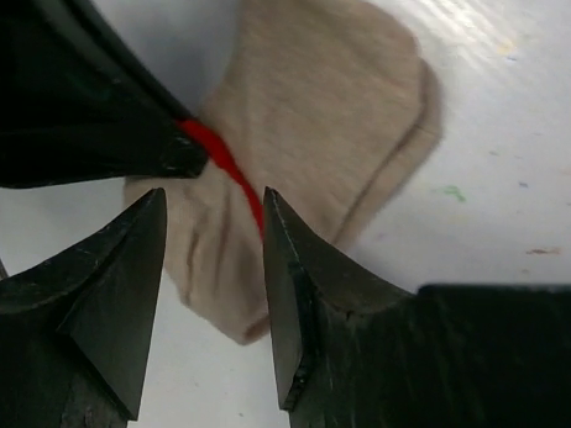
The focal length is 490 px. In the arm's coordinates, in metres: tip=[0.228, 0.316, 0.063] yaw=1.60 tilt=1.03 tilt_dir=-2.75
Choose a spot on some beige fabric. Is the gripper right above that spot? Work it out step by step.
Beige fabric: pixel (323, 107)
Spot straight below the gripper: (282, 195)
Offset right in the image ≈ 0.018 m
Offset up in the image ≈ 0.034 m
Image right, in the arm's axes = (cos(yaw), sin(yaw)) = (cos(1.60), sin(1.60)) = (-0.029, 1.000)
Image up, in the arm's axes = (-sin(yaw), cos(yaw)) = (-1.000, -0.029)
Move = offset right × image right + offset up × image up = 0.018 × (-0.029, 1.000) + 0.034 × (-1.000, -0.029) = (-0.035, 0.017) m
New position = tip + move = (0.228, 0.316) + (-0.035, 0.017) = (0.193, 0.333) m
Distance to move = √((-0.035)² + 0.017²) = 0.039 m
Lined up (within 0.02 m)? 0.039 ≥ 0.02, so no
